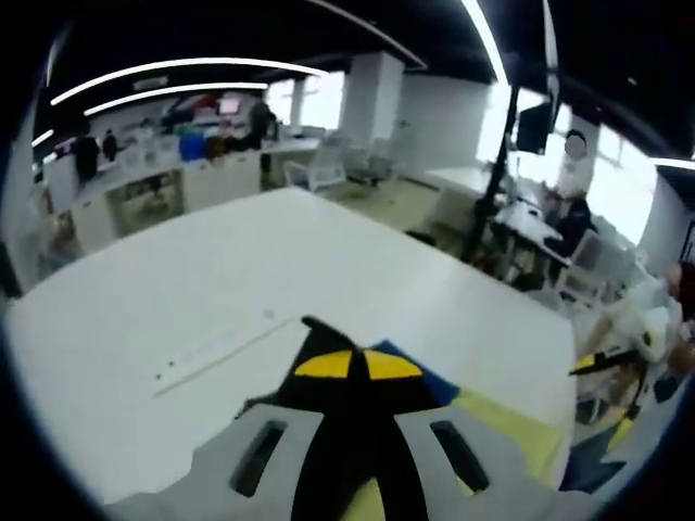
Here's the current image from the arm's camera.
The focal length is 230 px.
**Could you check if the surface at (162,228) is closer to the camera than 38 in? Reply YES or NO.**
YES.

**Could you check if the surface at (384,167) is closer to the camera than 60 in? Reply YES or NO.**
NO.

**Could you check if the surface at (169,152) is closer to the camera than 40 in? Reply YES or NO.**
NO.

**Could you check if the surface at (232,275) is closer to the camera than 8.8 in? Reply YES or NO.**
NO.

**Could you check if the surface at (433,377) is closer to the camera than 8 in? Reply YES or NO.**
NO.

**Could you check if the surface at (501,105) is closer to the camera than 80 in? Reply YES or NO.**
NO.

